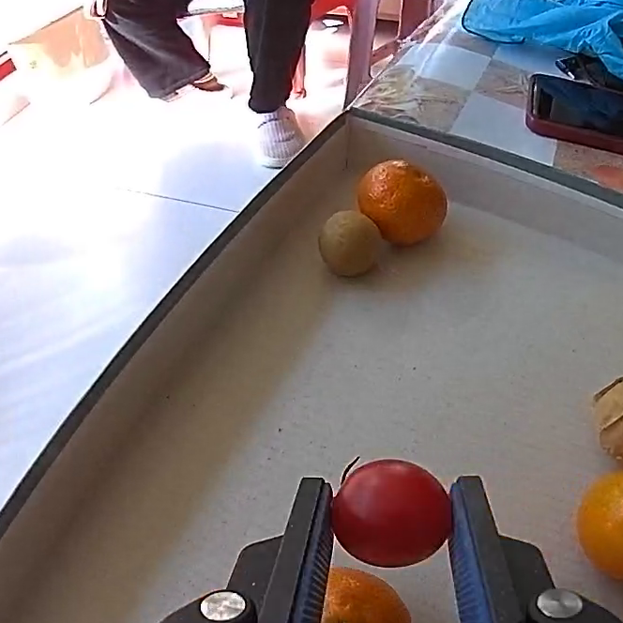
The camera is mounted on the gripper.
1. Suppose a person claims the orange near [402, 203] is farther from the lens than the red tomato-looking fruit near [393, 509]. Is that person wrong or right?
Right
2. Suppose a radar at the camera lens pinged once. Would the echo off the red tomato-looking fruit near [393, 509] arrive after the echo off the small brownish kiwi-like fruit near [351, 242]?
No
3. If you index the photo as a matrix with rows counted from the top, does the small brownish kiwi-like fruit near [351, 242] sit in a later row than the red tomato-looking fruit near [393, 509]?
No
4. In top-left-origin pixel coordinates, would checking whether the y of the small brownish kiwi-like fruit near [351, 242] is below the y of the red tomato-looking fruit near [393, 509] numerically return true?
Yes
